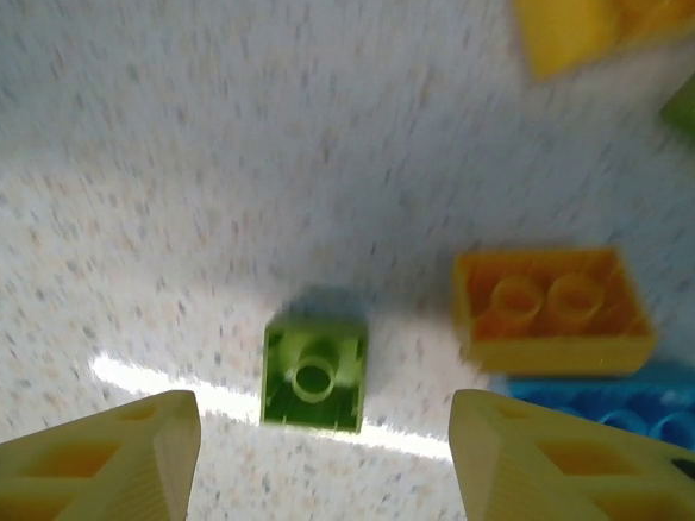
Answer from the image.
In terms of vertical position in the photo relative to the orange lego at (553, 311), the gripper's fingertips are further down.
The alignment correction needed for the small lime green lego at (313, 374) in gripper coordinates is 0.3cm left and 3.0cm down.
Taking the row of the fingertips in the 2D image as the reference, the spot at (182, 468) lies below it.
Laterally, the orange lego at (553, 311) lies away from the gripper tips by 6.4cm right.
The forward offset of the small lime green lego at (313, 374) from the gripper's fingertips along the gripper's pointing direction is 4.5cm.
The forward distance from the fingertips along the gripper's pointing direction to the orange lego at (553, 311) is 3.9cm.
